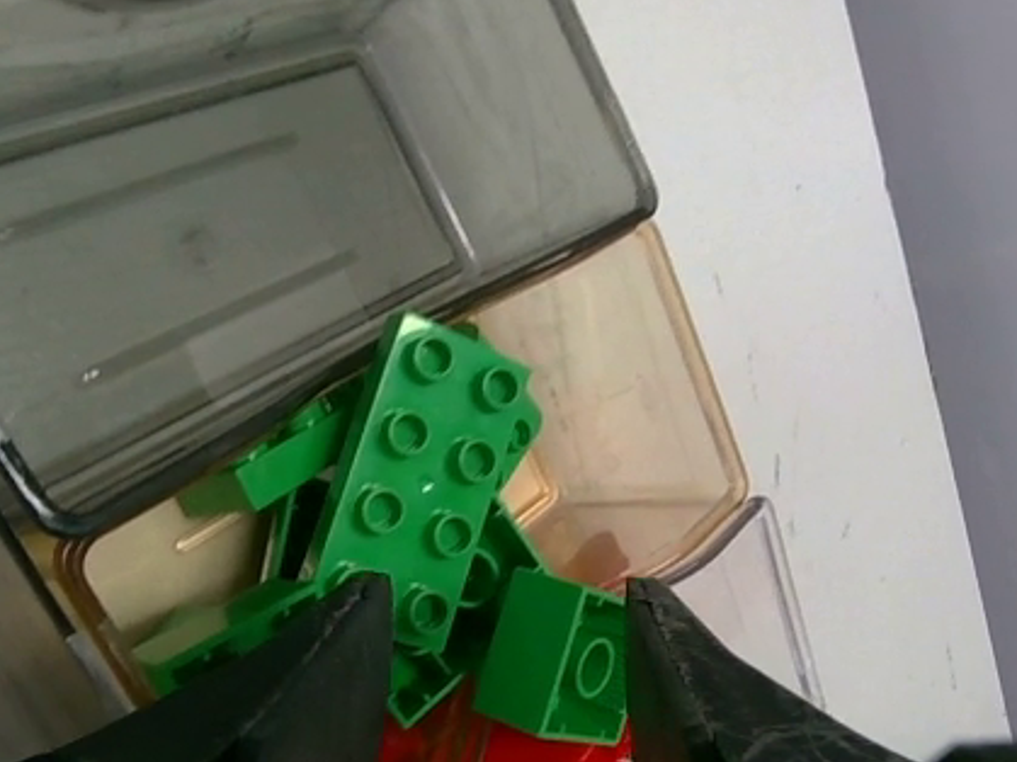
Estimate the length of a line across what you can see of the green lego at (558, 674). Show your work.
True size ≈ 3.1 cm
Opposite edges: (539, 736), (586, 590)
Size in the image = sqrt((586 - 539)^2 + (736 - 590)^2) = 153 px
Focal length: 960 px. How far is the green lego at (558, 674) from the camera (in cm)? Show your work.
Distance = focal length * true size / size in the image = 960 * 3.1 / 153 = 19.5 cm
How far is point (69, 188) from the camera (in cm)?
20.0
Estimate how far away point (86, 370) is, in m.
0.200
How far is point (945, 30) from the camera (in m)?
0.494
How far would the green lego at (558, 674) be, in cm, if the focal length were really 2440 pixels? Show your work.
Distance = focal length * true size / size in the image = 2440 * 3.1 / 153 = 49.4 cm
